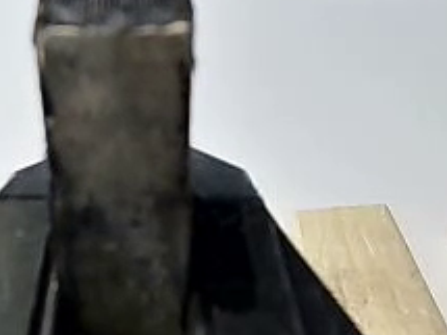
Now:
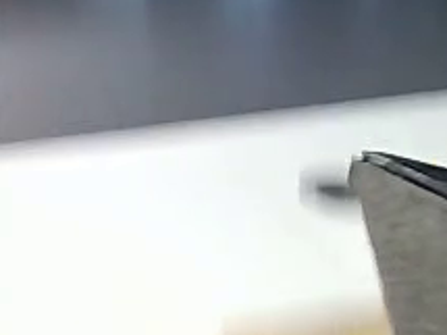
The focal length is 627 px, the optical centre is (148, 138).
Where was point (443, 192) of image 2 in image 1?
on the gripper
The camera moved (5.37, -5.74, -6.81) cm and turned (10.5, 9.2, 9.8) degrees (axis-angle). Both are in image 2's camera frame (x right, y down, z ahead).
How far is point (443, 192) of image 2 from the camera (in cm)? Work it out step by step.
In image 1: it moves with the camera, so can't triangulate
Estimated depth ≈ 7.5 cm
